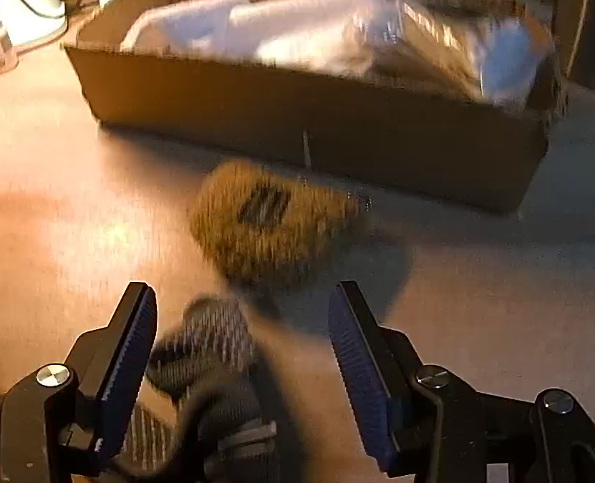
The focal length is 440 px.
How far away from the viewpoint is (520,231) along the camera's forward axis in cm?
20.2

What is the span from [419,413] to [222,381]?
71 mm

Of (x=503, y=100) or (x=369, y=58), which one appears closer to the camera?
(x=503, y=100)

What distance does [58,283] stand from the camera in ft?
0.61

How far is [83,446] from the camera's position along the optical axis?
65 millimetres

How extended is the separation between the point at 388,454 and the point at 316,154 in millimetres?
165

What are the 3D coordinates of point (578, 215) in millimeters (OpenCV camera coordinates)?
(155, -8, 206)

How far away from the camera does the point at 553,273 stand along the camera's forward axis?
186 mm

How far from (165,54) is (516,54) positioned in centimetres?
16.0

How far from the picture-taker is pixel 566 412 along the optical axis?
71mm

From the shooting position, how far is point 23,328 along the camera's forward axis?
0.17 metres

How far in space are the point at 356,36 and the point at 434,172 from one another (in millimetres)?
74

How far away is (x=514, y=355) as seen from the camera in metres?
0.16

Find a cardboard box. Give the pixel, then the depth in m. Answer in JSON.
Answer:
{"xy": [319, 131], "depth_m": 0.200}

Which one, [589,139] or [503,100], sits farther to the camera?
[589,139]

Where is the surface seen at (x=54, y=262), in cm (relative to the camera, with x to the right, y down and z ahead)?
(-11.8, 1.3, 19.4)

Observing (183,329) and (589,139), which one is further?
(589,139)

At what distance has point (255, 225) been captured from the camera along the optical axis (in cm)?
17.1
